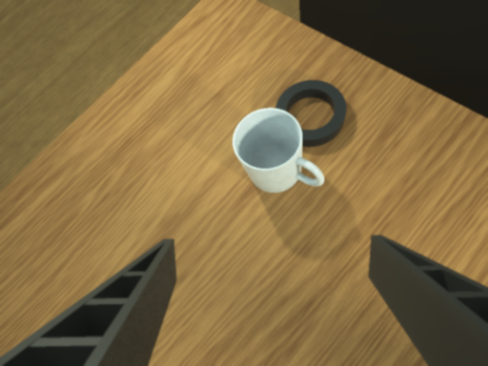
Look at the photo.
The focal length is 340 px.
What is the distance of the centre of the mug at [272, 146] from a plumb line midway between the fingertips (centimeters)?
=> roughly 20 cm
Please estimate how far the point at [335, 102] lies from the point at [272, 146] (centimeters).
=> roughly 12 cm
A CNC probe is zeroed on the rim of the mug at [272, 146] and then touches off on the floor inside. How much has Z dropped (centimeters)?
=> roughly 9 cm
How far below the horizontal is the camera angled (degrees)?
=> roughly 66 deg
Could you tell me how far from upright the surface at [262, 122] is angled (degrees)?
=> roughly 2 deg
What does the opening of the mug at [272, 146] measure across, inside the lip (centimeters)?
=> roughly 9 cm
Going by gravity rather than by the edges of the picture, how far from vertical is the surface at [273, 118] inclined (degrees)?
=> roughly 2 deg
